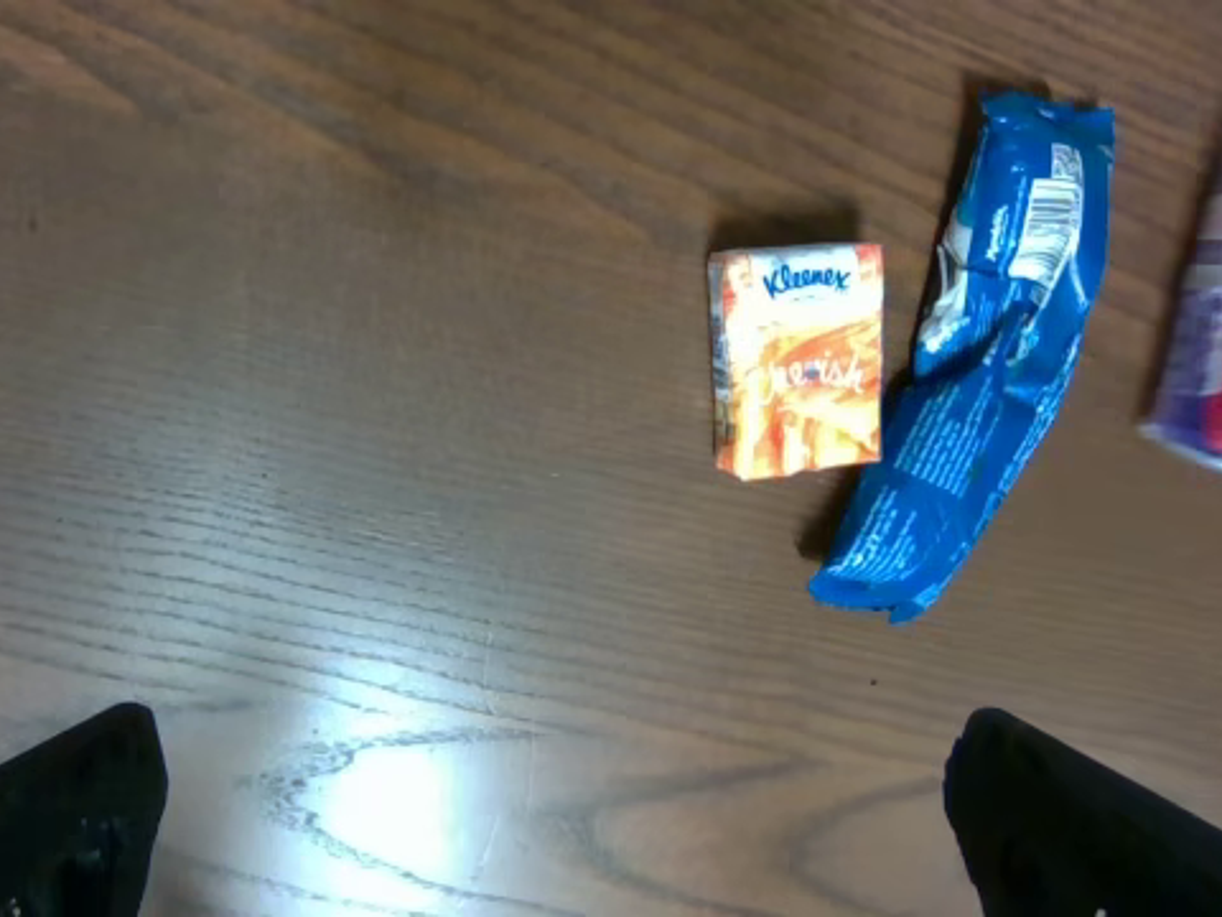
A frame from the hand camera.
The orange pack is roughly 55 mm across.
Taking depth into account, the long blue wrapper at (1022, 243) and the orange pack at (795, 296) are 81 mm apart.
